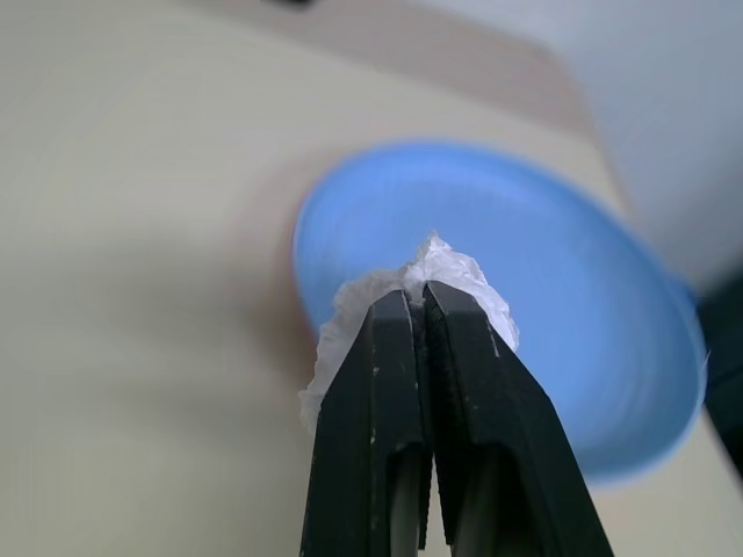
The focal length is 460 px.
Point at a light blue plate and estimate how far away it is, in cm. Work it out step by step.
Position in the image: (612, 345)
Opposite edges: (315, 188), (702, 399)
Span in pixels = √((702 - 315)² + (399 - 188)²) = 441 px
Physical span ≈ 21.1 cm
Distance = focal length × physical span / span in pixels = 460 × 21.1 / 441 = 22.0 cm
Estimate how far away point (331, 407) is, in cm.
6.5
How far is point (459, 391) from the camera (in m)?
0.064
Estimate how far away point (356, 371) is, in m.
0.069
